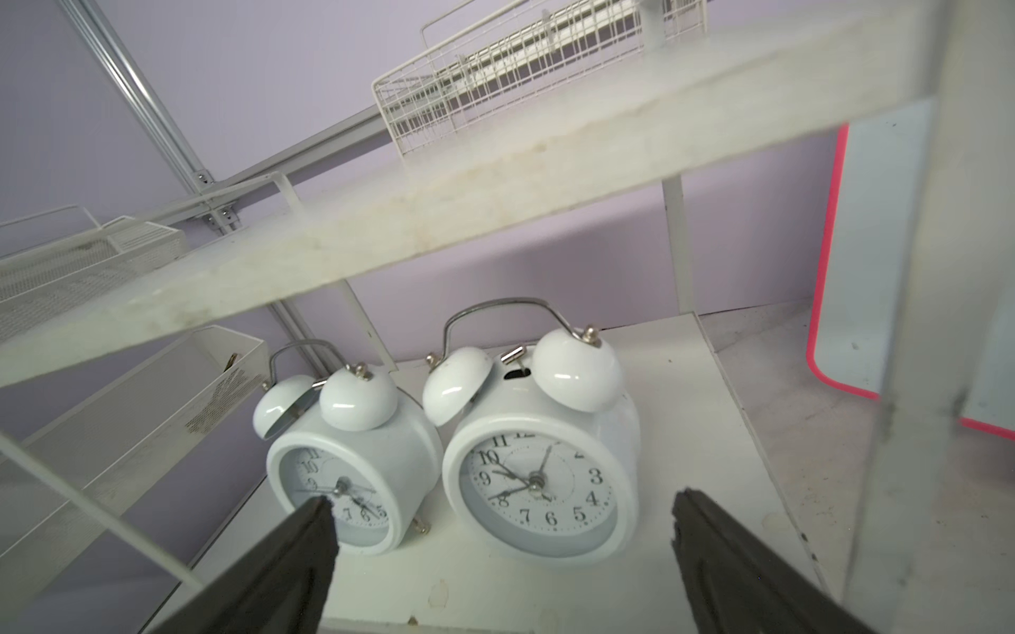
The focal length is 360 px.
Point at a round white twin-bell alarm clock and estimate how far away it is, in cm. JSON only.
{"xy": [354, 450], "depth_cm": 16.6}
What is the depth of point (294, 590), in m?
0.082
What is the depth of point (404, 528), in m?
0.182
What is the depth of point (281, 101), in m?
0.517
